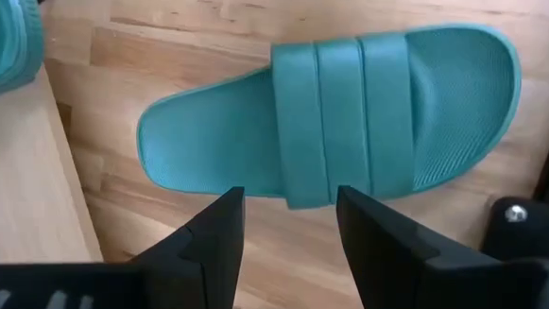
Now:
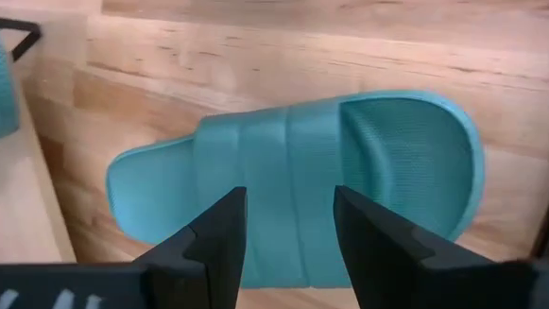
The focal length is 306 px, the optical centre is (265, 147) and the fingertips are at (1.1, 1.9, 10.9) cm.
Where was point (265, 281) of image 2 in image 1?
[331, 197]
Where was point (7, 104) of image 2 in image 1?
[33, 47]
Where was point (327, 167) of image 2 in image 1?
[399, 91]
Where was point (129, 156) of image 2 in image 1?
[170, 100]
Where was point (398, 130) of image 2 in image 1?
[448, 63]
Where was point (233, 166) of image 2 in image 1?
[311, 93]
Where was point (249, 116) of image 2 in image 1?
[325, 43]
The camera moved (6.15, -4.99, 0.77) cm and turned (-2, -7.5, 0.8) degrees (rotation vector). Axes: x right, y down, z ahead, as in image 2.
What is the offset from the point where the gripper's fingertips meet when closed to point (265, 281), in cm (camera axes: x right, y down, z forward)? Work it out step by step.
Same point in image 1: (331, 197)
Lens distortion: small
Without the rotation = (331, 197) rotated by (2, 7.5, -0.8) degrees = (375, 187)
Disparity in x = 375 − 265 = 110 px
Pixels from centre = 375 − 265 = 110 px
Depth = (focal length × move right − pixels from centre × move ahead) / disparity = (306 × 6.15 − 110 × 0.77) / 110 = (1881.9 − 84.7) / 110 = 1797.2 / 110 = 16.3 cm
Right of the camera = (x − centre x) × depth / focal length = (265 − 265) × 16.3 / 306 = 0.0 cm
Down from the camera = (y − centre y) × depth / focal length = (281 − 147) × 16.3 / 306 = 7.1 cm
From the fingertips = (right, down, depth) − fingertips = (0.0, 7.1, 16.3) − (1.1, 1.9, 10.9) = (-1.1, 5.2, 5.4) cm
If I closed now, would that point be between the fingertips? no
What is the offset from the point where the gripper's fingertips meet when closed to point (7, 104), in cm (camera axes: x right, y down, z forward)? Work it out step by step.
Same point in image 1: (33, 47)
Lens distortion: small
Without the rotation = (33, 47) rotated by (2, 7.5, -0.8) degrees = (87, 47)
Disparity in x = 87 − 7 = 80 px
Pixels from centre = 87 − 265 = -178 px
Depth = (focal length × move right − pixels from centre × move ahead) / disparity = (306 × 6.15 − (-178) × 0.77) / 80 = (1881.9 − (-137.06)) / 80 = 2018.96 / 80 = 25.2 cm
Right of the camera ≈ -21.6 cm
Down from the camera ≈ -3.6 cm
From the fingertips = (right, down, depth) − fingertips = (-21.6, -3.6, 25.2) − (1.1, 1.9, 10.9) = (-22.7, -5.5, 14.3) cm
If I closed now, would that point be between the fingertips? no
